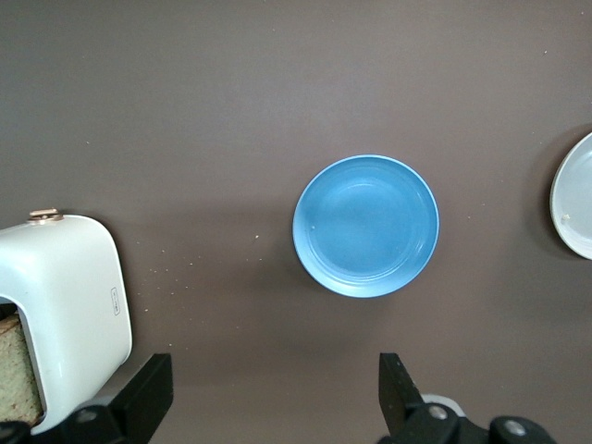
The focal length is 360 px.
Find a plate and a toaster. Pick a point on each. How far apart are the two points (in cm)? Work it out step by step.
Plate: at (366, 226), depth ≈ 50.5 cm
Toaster: at (60, 268), depth ≈ 37.9 cm
Difference across the image ≈ 35.3 cm
Depth difference = 50.5 − 37.9 = 12.6 cm
Total distance = √(difference across the image² + depth difference²) = √(35.3² + 12.6²) = 37.5 cm
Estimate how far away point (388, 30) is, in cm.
45.7
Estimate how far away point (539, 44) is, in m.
0.466
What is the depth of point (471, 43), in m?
0.463
